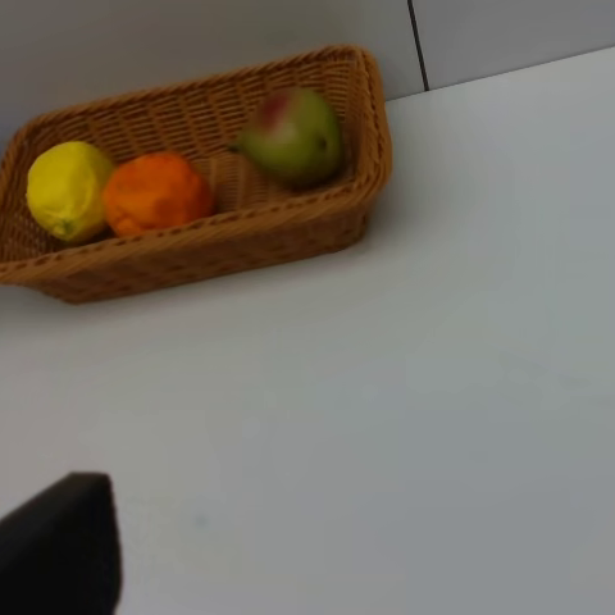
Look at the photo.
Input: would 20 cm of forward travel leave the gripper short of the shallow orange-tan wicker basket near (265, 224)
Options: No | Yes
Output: Yes
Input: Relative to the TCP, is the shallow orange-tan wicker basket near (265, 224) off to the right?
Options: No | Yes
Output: No
